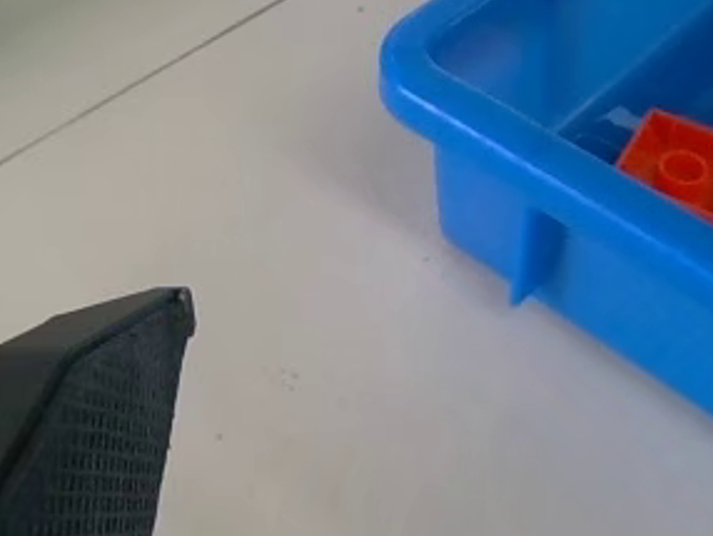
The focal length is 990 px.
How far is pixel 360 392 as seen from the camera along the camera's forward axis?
214mm

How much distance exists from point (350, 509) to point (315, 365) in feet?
0.114

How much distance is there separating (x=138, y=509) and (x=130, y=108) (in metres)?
0.202

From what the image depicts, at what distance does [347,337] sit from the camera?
0.730 feet

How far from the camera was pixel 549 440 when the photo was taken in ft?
0.675

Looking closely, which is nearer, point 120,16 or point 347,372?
point 347,372

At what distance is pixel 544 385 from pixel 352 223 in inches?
2.51

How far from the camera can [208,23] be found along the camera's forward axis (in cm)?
29.9

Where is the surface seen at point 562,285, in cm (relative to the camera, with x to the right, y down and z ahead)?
(4.5, 0.4, 21.4)

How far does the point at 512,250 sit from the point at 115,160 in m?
0.109

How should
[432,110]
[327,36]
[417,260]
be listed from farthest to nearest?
[327,36] > [417,260] > [432,110]

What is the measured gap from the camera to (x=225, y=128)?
0.269 meters

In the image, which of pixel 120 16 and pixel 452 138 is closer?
pixel 452 138

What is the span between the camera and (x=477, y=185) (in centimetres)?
21.1

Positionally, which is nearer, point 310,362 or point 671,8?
point 310,362

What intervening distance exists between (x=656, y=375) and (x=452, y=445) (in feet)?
0.156

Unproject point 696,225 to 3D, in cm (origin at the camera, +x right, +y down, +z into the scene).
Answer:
(5.9, -0.7, 16.8)

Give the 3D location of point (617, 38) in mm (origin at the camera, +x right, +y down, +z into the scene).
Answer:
(70, -62, 261)

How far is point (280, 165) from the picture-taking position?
0.259m

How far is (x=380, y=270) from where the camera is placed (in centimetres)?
23.5

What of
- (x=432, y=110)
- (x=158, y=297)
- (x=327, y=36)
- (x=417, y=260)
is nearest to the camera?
(x=158, y=297)

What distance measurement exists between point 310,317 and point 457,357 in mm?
35

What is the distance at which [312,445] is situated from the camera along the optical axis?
0.676ft
